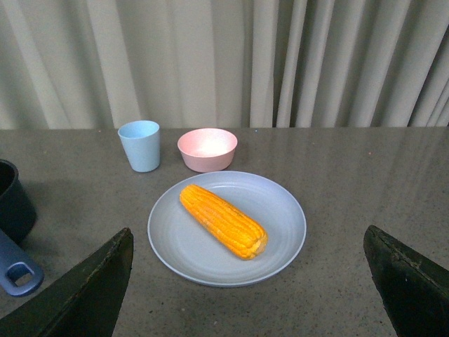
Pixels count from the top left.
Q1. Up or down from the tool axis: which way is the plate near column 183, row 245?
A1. Down.

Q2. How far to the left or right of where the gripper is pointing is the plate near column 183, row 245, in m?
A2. Left: 0.065 m.

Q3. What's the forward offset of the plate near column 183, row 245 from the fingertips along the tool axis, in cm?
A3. 20.6 cm.

